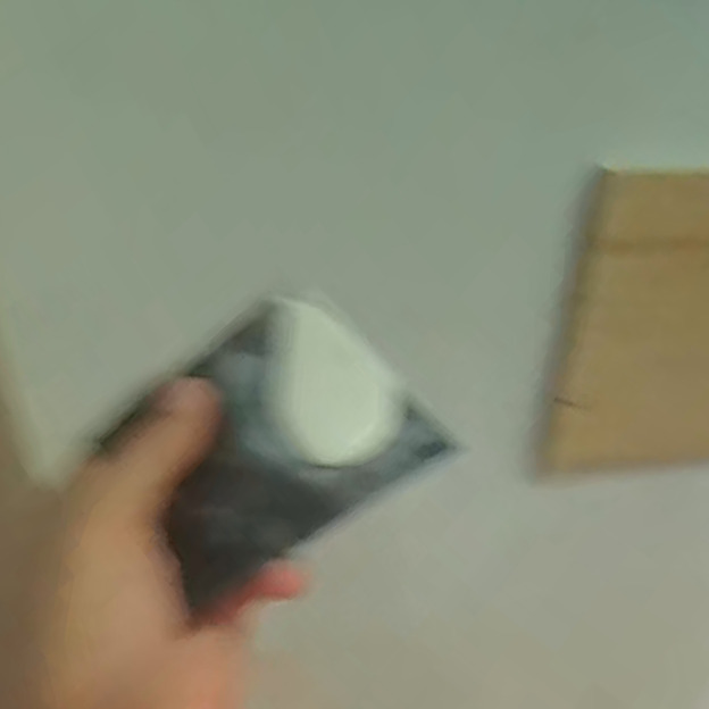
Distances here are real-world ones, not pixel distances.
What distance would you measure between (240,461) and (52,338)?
45.5 centimetres

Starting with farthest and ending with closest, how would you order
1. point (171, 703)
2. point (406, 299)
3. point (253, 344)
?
point (406, 299), point (253, 344), point (171, 703)

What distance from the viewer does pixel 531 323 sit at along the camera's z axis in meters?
0.50

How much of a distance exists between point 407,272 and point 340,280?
66mm

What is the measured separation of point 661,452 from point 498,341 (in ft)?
0.53

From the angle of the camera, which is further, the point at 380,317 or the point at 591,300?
the point at 380,317

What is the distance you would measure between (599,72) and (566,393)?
27.3 centimetres

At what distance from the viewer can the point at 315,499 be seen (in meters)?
0.23

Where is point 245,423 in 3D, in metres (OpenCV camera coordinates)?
(-0.037, 0.023, 0.251)

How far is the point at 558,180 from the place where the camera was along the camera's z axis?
39.6 cm

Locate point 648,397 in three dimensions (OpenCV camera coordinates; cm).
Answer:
(21.1, 3.1, 53.2)

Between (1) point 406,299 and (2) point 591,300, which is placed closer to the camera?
(2) point 591,300

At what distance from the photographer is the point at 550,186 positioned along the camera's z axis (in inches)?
15.85

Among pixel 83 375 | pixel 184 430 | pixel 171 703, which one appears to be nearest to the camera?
pixel 171 703

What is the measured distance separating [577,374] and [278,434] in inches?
12.98

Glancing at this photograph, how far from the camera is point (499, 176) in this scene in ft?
1.41

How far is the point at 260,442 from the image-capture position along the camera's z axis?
24.5cm

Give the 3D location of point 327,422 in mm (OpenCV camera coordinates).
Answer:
(-9, 22, 245)

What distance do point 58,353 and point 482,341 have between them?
36.3cm

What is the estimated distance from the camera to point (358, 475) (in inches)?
9.28

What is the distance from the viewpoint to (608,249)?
46.2cm

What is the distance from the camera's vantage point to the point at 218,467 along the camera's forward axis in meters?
0.24

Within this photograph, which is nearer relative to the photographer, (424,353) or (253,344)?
(253,344)
